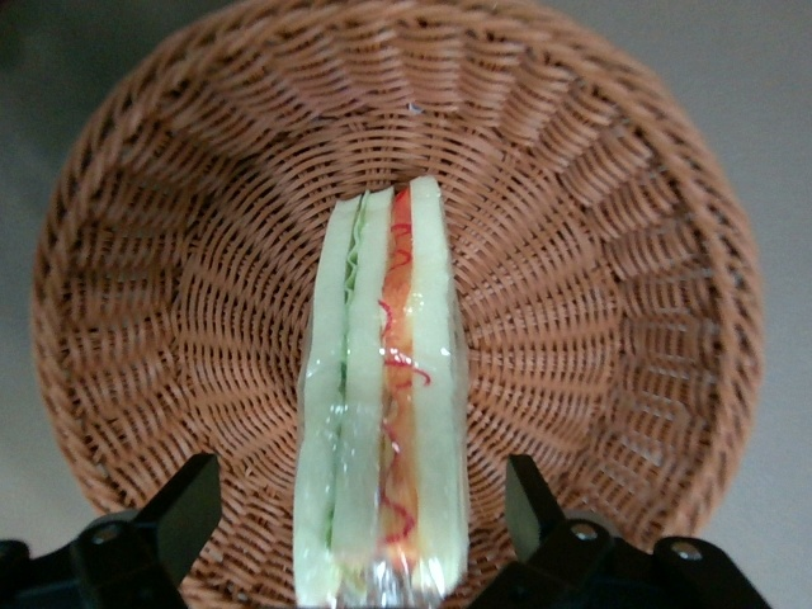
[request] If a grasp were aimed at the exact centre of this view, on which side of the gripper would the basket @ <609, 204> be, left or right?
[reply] right
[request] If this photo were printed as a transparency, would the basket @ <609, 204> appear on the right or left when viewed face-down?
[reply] left
